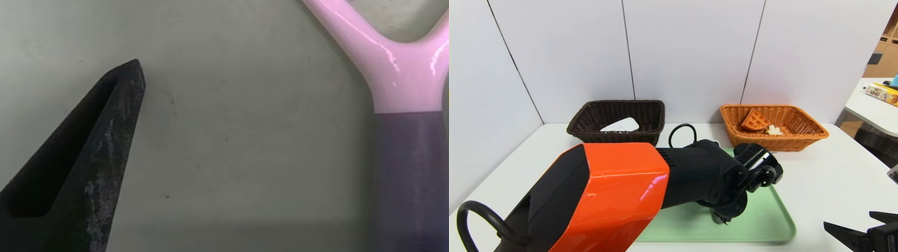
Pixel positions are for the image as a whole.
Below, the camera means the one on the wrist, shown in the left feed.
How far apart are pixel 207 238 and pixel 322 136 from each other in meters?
0.040

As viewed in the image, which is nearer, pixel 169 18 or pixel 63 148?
pixel 63 148

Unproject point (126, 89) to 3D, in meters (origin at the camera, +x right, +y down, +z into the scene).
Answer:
(-0.022, -0.008, 0.106)

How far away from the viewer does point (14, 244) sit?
0.240 ft

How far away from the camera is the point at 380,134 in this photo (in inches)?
4.12

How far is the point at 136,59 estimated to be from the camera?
0.119 meters

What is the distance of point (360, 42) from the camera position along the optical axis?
103mm

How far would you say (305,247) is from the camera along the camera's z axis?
12.0 centimetres

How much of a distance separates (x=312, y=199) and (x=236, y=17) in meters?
0.050

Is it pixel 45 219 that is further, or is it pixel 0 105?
pixel 0 105

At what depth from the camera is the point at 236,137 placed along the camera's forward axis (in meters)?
0.119

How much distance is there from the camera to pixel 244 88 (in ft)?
0.382

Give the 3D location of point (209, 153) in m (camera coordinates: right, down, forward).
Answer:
(-0.004, 0.007, 0.120)

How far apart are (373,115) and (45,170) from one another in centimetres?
7.5

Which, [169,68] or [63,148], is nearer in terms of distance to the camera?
[63,148]

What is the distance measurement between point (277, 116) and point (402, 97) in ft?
0.103

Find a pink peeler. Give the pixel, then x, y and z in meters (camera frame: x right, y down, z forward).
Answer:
(401, 59), at (0.041, -0.015, 0.100)

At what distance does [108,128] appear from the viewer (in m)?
0.095
